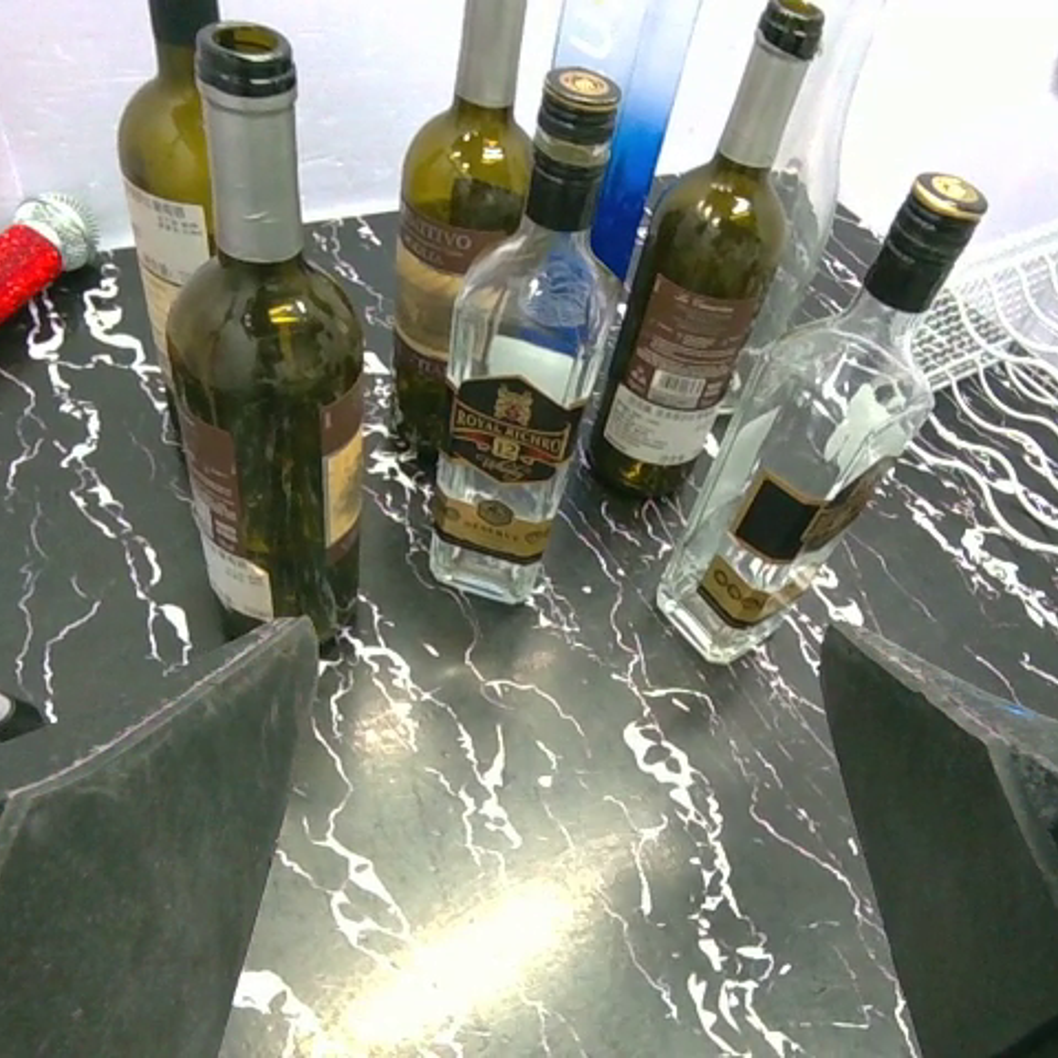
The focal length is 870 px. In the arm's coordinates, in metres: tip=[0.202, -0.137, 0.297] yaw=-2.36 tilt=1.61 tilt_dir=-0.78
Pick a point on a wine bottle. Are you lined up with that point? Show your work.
Wine bottle: pixel (710, 254)
Spot straight below the gripper: (427, 1026)
Error right in the picture ≈ 0.089 m
Error up in the picture ≈ 0.316 m
Picture right, in the arm's axes = (cos(yaw), sin(yaw)) = (cos(-2.36), sin(-2.36)) = (-0.710, -0.704)
Picture up, in the arm's axes = (-sin(yaw), cos(yaw)) = (0.704, -0.710)
Move = error right * picture right + error up * picture up = 0.089 * (-0.710, -0.704) + 0.316 * (0.704, -0.710) = (0.159, -0.287) m
Goal = tip + move = (0.202, -0.137) + (0.159, -0.287) = (0.361, -0.424) m
Distance to move = sqrt(0.159^2 + (-0.287)^2) = 0.328 m
Lined up (within 0.02 m)? 0.328 >= 0.02, so no
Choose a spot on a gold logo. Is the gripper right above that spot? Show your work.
Gold logo: pixel (514, 406)
Spot straight below the gripper: (427, 1026)
Error right in the picture ≈ -0.001 m
Error up in the picture ≈ 0.216 m
Picture right, in the arm's axes = (cos(yaw), sin(yaw)) = (cos(-2.36), sin(-2.36)) = (-0.710, -0.704)
Picture up, in the arm's axes = (-sin(yaw), cos(yaw)) = (0.704, -0.710)
Move = error right * picture right + error up * picture up = -0.001 * (-0.710, -0.704) + 0.216 * (0.704, -0.710) = (0.153, -0.153) m
Goal = tip + move = (0.202, -0.137) + (0.153, -0.153) = (0.355, -0.290) m
Distance to move = sqrt(0.153^2 + (-0.153)^2) = 0.216 m
Lined up (within 0.02 m)? 0.216 >= 0.02, so no
